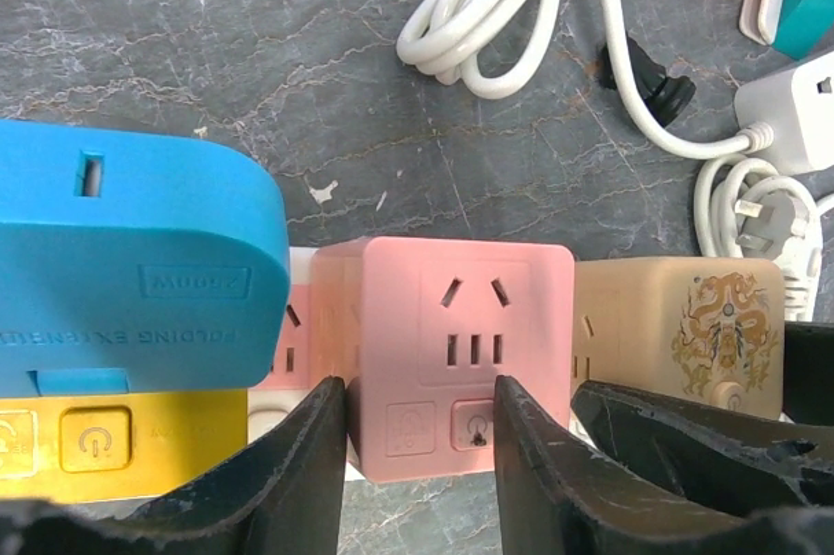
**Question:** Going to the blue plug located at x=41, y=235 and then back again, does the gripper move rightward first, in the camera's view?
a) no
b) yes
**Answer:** a

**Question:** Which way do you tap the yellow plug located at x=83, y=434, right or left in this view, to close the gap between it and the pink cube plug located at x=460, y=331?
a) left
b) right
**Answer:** b

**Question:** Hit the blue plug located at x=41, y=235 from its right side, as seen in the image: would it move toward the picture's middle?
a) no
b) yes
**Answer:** a

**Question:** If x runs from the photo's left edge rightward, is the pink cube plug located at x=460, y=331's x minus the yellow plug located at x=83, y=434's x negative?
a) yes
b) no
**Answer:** b

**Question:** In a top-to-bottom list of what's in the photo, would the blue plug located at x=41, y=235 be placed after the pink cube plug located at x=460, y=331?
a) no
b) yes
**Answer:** a

